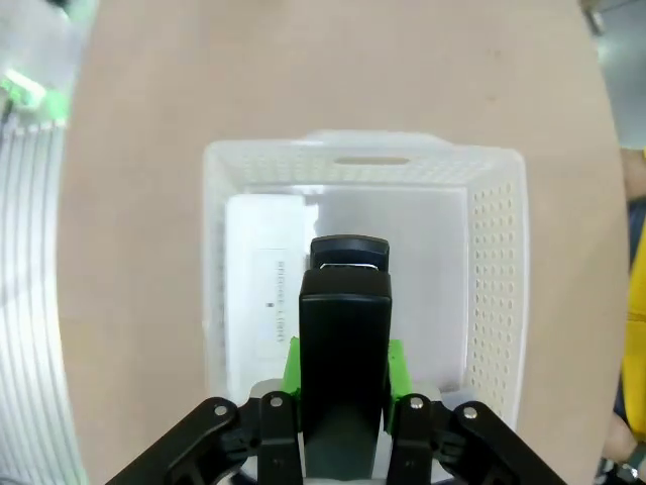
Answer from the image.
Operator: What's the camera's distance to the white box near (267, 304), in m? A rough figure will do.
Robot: It's 0.22 m away.
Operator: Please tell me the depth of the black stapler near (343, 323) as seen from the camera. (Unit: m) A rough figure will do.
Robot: Close to 0.11 m.
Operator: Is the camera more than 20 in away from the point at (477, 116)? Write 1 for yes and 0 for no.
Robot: 0
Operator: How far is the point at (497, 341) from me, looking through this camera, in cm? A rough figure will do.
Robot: It's 25 cm away.
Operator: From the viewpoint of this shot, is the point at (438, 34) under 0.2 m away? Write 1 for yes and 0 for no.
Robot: 0
